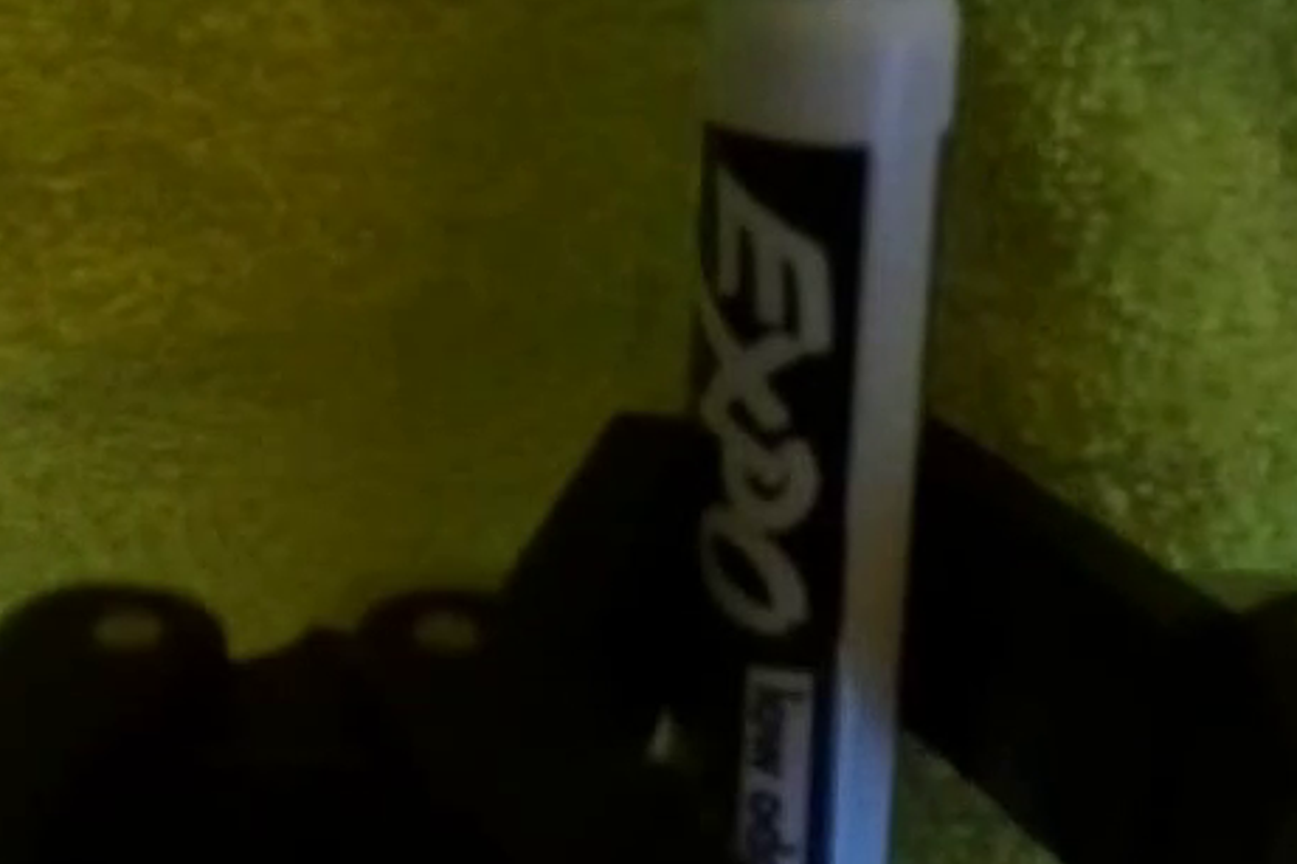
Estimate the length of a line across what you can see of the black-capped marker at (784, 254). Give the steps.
True size ≈ 1.5 cm
Edge pixels: (698, 250), (934, 263)
Size in pixels = sqrt((934 - 698)^2 + (263 - 250)^2) = 236 px
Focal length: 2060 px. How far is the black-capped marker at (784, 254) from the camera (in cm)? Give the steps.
Distance = focal length * true size / size in pixels = 2060 * 1.5 / 236 = 13.1 cm
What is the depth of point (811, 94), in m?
0.131
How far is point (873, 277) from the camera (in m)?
0.135
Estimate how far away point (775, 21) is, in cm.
13.1
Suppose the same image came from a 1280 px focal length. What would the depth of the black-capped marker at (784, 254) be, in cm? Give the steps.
Distance = focal length * true size / size in pixels = 1280 * 1.5 / 236 = 8.1 cm
